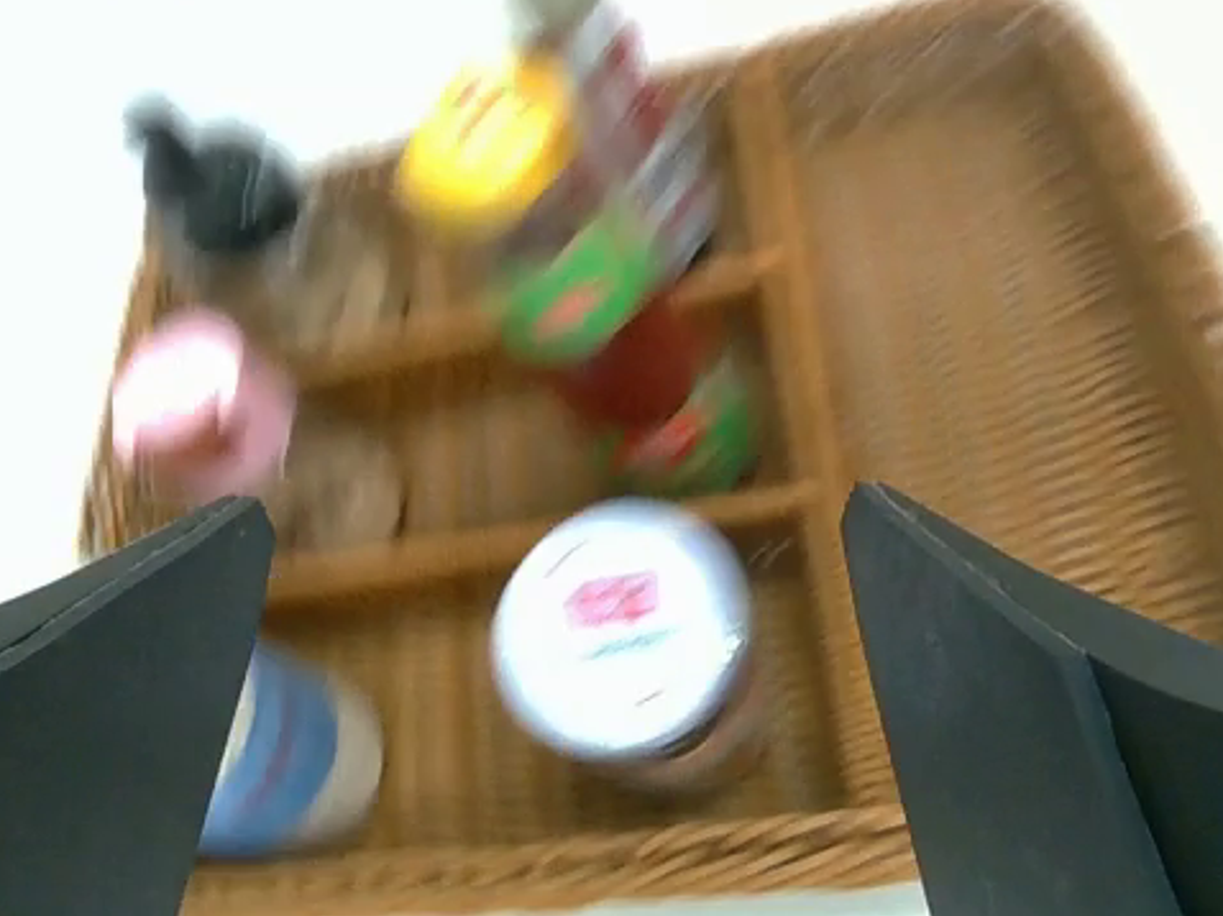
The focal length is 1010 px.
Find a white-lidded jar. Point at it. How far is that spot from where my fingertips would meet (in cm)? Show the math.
Where the fingertips would meet: at (554, 513), depth ≈ 14.9 cm
White-lidded jar: at (620, 623), depth ≈ 26.9 cm
Ahead = object depth - fingertip depth = 26.9 - 14.9 = 12.0 cm
Right of the fingertips ≈ 1.4 cm
Down from the fingertips ≈ 4.5 cm
Distance = √(ahead² + right² + down²) = √(12.0² + 1.4² + 4.5²) = 12.9 cm
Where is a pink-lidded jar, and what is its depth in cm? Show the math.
Position in the image: (200, 405)
Edge pixels: (147, 473), (263, 357)
Size in the image = √((263 - 147)² + (473 - 357)²) = 164 px
Physical size ≈ 5.3 cm
Depth = focal length · physical size / size in the image = 1010 · 5.3 / 164 = 32.6 cm
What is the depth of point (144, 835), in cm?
10.7
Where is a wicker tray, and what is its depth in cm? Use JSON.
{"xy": [968, 277], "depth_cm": 38.0}
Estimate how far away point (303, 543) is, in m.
0.36
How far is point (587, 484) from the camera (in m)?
0.39
